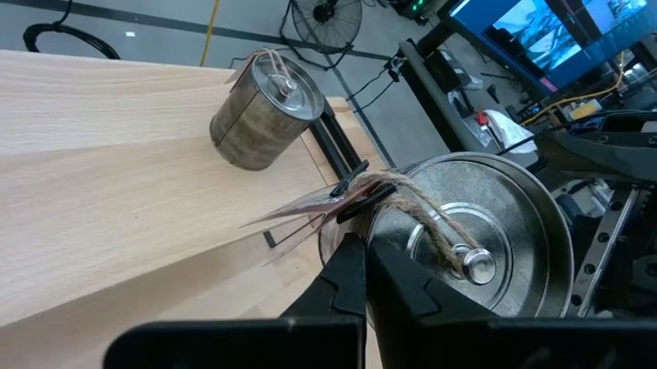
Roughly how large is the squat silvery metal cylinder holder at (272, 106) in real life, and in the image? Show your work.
Physical size ≈ 11.5 cm
Edge pixels: (220, 153), (303, 69)
Size in the image = √((303 - 220)² + (153 - 69)²) = 118 px
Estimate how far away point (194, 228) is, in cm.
27.5
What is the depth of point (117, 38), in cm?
151.5
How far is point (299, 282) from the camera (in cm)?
49.3
